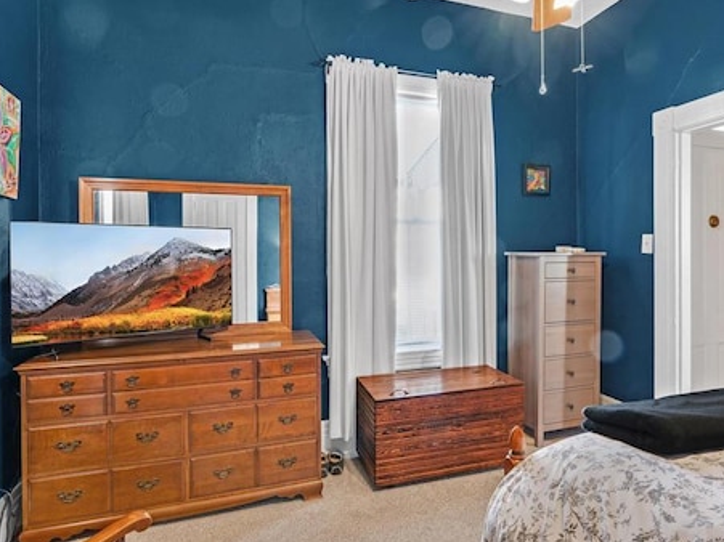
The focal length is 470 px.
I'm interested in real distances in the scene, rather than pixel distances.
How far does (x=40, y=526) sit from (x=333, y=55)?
2.95 meters

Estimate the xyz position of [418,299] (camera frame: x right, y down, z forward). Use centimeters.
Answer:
(40, 20, 330)

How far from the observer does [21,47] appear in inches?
101

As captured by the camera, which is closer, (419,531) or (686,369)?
(419,531)

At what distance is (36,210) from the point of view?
2766 millimetres

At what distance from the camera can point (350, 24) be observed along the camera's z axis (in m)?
3.15

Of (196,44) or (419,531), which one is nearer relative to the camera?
(419,531)

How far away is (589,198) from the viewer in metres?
3.54

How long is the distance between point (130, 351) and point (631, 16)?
3.77 meters

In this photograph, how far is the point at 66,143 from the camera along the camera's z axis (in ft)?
9.24

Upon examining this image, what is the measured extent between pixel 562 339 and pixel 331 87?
2283mm

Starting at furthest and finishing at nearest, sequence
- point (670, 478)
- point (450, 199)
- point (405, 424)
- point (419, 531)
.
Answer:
point (450, 199)
point (405, 424)
point (419, 531)
point (670, 478)

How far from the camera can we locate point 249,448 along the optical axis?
2.52 meters

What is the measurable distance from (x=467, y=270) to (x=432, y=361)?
27.3 inches

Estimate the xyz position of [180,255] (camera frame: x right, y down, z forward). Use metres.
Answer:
(-0.98, -0.09, 2.72)

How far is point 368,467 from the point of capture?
2.84m

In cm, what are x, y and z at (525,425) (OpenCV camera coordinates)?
(117, 110, 327)

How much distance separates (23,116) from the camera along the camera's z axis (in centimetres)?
259

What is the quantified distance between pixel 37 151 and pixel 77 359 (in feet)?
4.05

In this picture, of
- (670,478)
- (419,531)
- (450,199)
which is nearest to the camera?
(670,478)

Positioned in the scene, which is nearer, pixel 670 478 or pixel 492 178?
pixel 670 478

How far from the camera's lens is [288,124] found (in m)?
3.09

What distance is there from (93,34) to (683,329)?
13.0 ft
